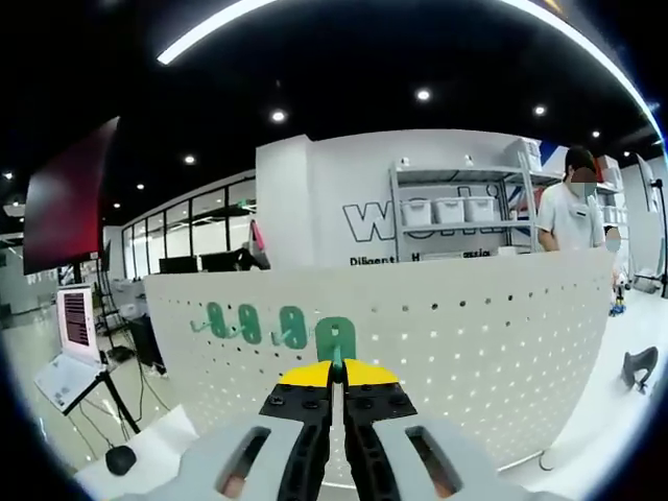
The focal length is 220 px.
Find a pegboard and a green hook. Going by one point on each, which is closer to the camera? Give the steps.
Pegboard: pixel (470, 334), depth ≈ 16.4 cm
Green hook: pixel (334, 339), depth ≈ 12.8 cm
Compare the depths: 12.8 < 16.4
Answer: green hook
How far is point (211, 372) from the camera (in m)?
0.239
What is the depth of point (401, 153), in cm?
243.7
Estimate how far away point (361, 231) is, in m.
2.612
